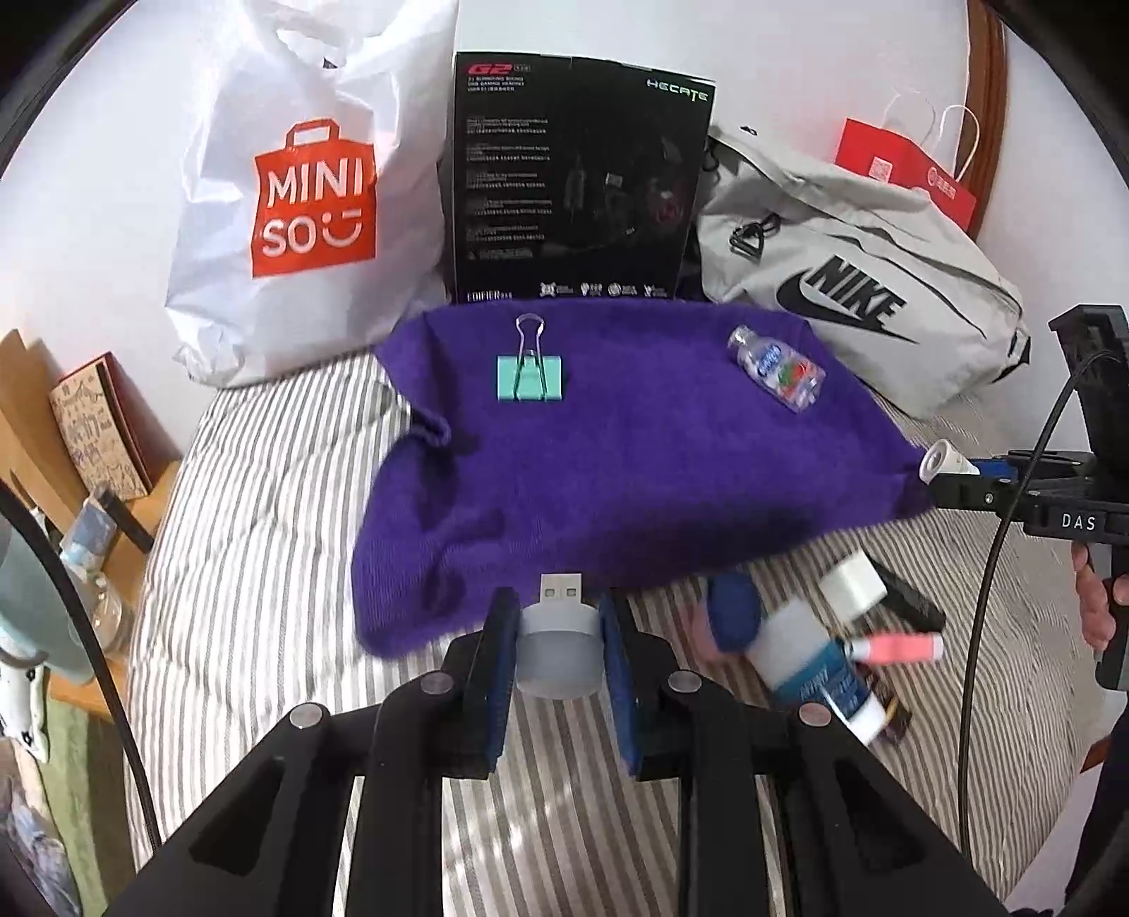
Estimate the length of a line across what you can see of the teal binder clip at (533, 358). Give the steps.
True size ≈ 4.1 cm
Endpoints: (497, 358), (561, 358)
Size in pixels = 561 - 497 = 64 px
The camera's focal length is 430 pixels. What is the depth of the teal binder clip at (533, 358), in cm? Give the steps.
Distance = focal length · true size / size in pixels = 430 · 4.1 / 64 = 27.5 cm
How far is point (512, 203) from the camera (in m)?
0.287
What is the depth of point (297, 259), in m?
0.212
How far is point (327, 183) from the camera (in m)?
0.184
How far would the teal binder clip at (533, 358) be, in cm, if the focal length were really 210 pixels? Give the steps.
Distance = focal length · true size / size in pixels = 210 · 4.1 / 64 = 13.5 cm
